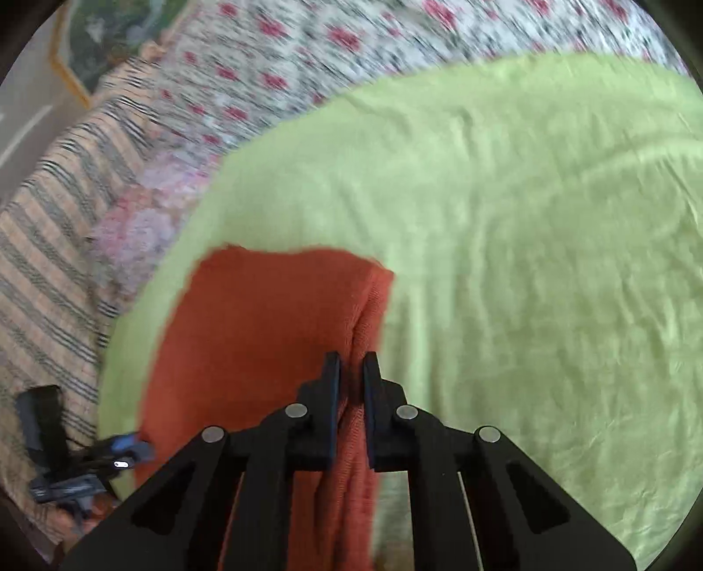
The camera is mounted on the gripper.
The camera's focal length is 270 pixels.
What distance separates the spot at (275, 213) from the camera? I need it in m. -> 0.371 m
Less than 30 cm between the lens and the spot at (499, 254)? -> Yes
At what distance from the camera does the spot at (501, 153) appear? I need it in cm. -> 19.6 cm
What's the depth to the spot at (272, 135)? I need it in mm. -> 476 mm
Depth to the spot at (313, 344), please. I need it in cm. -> 13.3 cm
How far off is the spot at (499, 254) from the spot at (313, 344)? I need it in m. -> 0.130 m
